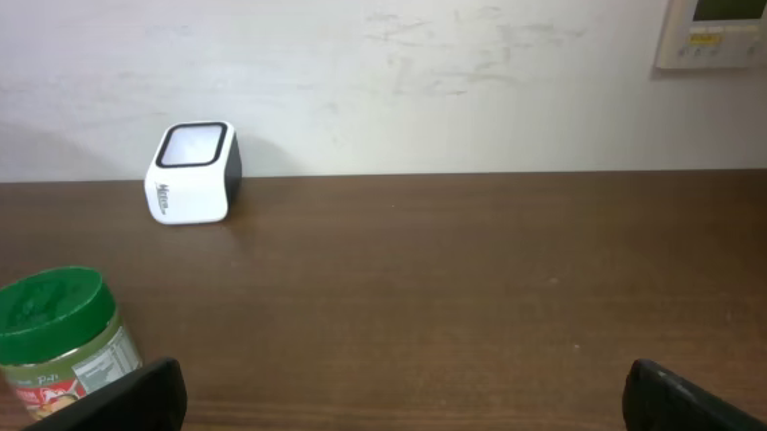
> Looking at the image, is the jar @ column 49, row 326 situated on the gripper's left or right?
Left
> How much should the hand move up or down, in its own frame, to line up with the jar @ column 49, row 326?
Down by 8.2 centimetres
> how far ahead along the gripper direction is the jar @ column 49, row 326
12.2 centimetres
